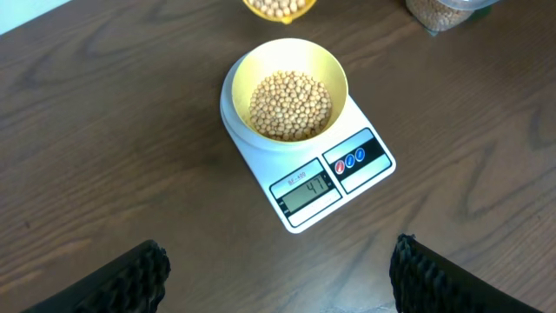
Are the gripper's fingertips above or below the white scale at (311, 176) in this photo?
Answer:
below
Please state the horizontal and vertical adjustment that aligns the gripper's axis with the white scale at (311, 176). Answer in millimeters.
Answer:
right: 37 millimeters / down: 92 millimeters
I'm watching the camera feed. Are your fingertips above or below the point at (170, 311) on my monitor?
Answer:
above
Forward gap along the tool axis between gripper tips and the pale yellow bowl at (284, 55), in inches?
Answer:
10.5 inches
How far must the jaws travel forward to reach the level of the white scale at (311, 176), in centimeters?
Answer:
21.2 centimeters
